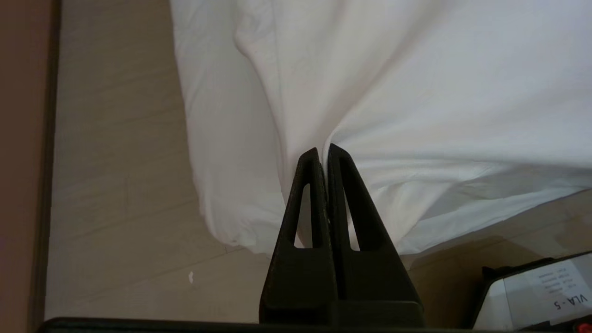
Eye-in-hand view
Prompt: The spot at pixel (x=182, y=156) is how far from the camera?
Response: 104.8 cm

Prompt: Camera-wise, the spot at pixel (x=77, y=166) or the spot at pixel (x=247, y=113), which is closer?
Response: The spot at pixel (x=247, y=113)

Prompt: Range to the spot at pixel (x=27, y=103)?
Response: 106.2 cm

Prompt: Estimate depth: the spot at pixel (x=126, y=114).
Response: 113.4 cm

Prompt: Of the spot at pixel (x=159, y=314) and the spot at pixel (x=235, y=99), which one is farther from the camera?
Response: The spot at pixel (x=159, y=314)

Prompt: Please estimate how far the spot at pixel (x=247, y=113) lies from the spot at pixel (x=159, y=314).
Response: 73.8 cm

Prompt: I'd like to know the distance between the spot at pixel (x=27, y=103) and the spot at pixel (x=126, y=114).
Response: 32.1 cm

